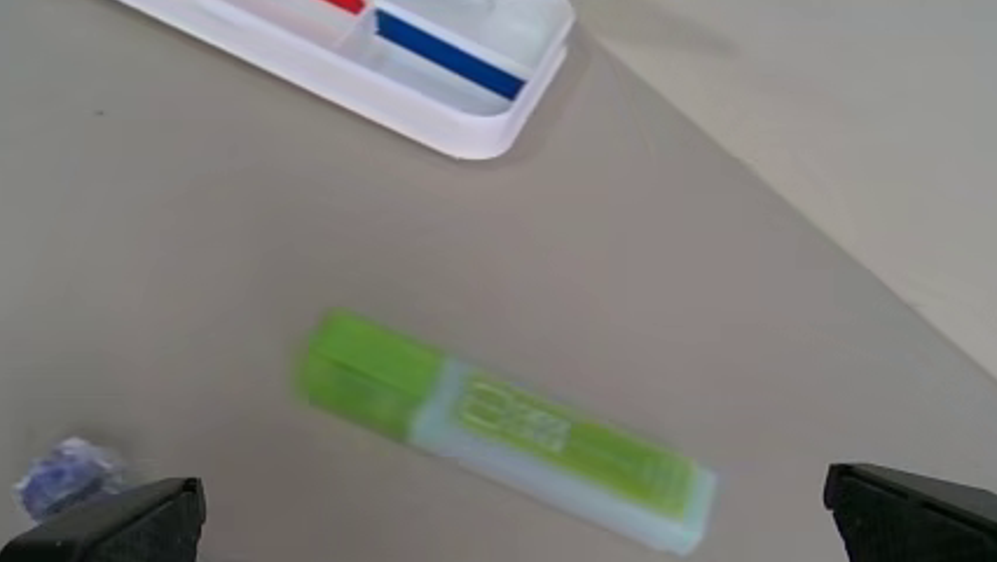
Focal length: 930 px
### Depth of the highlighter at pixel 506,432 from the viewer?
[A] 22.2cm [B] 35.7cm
[A]

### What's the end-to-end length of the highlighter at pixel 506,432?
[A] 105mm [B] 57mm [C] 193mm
[A]

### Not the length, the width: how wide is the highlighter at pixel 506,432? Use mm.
22mm

